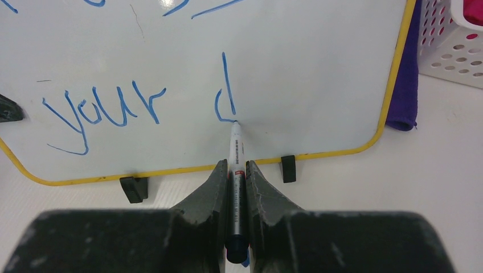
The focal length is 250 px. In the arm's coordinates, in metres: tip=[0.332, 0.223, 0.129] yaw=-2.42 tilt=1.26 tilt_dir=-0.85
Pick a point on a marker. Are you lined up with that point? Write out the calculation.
Marker: at (237, 228)
Where the gripper would land if lowered straight down: (237, 165)
Error right in the image ≈ 0.002 m
Error up in the image ≈ -0.037 m
Image right, in the arm's axes = (cos(yaw), sin(yaw)) = (cos(-2.42), sin(-2.42)) = (-0.751, -0.661)
Image up, in the arm's axes = (-sin(yaw), cos(yaw)) = (0.661, -0.751)
Move = error right × image right + error up × image up = 0.002 × (-0.751, -0.661) + (-0.037) × (0.661, -0.751) = (-0.026, 0.026) m
Target = tip + move = (0.332, 0.223) + (-0.026, 0.026) = (0.306, 0.249) m
Length of the move = √((-0.026)² + 0.026²) = 0.037 m
Lined up (within 0.02 m)? 0.037 ≥ 0.02, so no
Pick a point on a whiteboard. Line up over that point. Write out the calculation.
Whiteboard: at (131, 75)
Where the gripper would land if lowered straight down: (237, 165)
Error right in the image ≈ -0.087 m
Error up in the image ≈ 0.082 m
Image right, in the arm's axes = (cos(yaw), sin(yaw)) = (cos(-2.42), sin(-2.42)) = (-0.751, -0.661)
Image up, in the arm's axes = (-sin(yaw), cos(yaw)) = (0.661, -0.751)
Move = error right × image right + error up × image up = -0.087 × (-0.751, -0.661) + 0.082 × (0.661, -0.751) = (0.120, -0.004) m
Target = tip + move = (0.332, 0.223) + (0.120, -0.004) = (0.452, 0.219) m
Length of the move = √(0.120² + (-0.004)²) = 0.120 m
Lined up before the move (within 0.02 m)? 0.120 ≥ 0.02, so no
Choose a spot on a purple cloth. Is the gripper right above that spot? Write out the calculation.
Purple cloth: at (403, 107)
Where the gripper would land if lowered straight down: (237, 165)
Error right in the image ≈ 0.180 m
Error up in the image ≈ 0.089 m
Image right, in the arm's axes = (cos(yaw), sin(yaw)) = (cos(-2.42), sin(-2.42)) = (-0.751, -0.661)
Image up, in the arm's axes = (-sin(yaw), cos(yaw)) = (0.661, -0.751)
Move = error right × image right + error up × image up = 0.180 × (-0.751, -0.661) + 0.089 × (0.661, -0.751) = (-0.076, -0.186) m
Target = tip + move = (0.332, 0.223) + (-0.076, -0.186) = (0.256, 0.037) m
Length of the move = √((-0.076)² + (-0.186)²) = 0.201 m
Lined up (within 0.02 m)? 0.201 ≥ 0.02, so no
